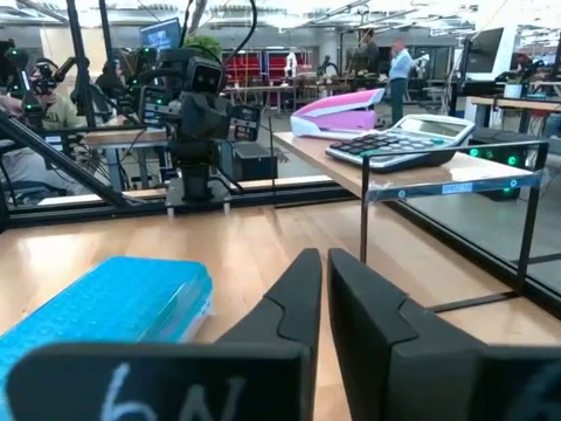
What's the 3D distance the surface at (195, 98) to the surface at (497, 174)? about 42.4 cm
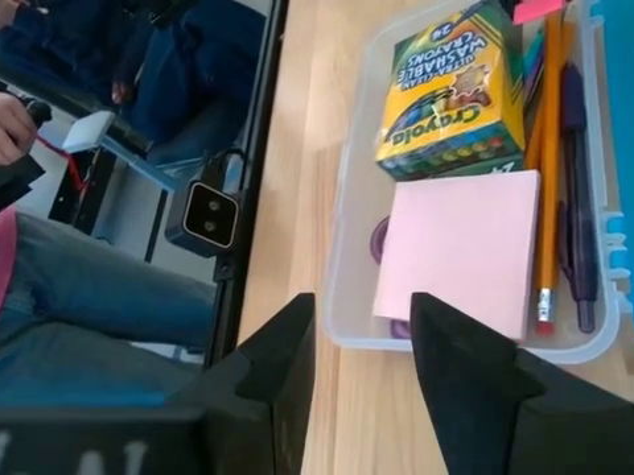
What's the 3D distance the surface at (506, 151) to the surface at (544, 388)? about 17.2 cm
